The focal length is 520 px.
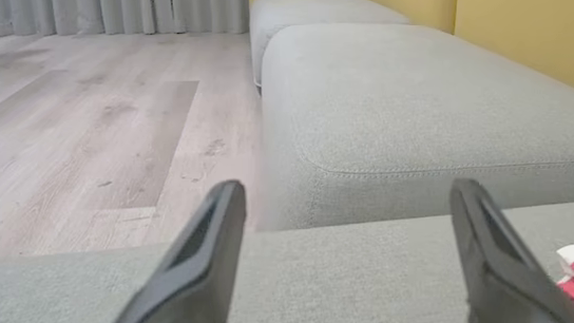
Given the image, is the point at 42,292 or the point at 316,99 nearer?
the point at 42,292

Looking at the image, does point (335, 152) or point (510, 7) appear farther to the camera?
point (510, 7)

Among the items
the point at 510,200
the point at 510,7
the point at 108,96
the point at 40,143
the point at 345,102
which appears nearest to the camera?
the point at 510,200

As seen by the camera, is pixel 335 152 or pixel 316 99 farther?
pixel 316 99

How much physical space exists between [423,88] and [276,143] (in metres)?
0.245

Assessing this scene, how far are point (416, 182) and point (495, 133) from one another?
0.142 meters

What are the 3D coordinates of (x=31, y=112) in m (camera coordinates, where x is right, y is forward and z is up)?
(-0.906, 1.928, 0.176)

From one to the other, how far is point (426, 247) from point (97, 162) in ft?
4.209

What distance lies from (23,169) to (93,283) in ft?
4.100

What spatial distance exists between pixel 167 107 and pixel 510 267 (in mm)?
1948

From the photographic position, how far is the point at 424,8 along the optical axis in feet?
5.784

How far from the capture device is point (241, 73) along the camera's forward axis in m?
2.460

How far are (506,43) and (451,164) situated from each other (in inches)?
31.01

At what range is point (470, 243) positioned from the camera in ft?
0.293

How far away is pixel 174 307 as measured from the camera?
7.4cm

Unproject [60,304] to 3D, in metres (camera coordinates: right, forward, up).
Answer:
(-0.137, 0.328, -0.087)

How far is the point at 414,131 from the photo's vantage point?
0.651m

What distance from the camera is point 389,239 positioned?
15.11 inches

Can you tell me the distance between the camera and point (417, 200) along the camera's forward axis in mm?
590

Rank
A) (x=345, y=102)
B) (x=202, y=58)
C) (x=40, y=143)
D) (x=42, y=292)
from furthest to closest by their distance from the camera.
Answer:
(x=202, y=58) > (x=40, y=143) > (x=345, y=102) > (x=42, y=292)

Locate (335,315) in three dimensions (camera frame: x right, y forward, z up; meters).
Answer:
(0.027, 0.290, -0.087)

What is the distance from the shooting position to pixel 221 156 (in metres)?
1.507

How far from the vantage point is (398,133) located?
2.124ft
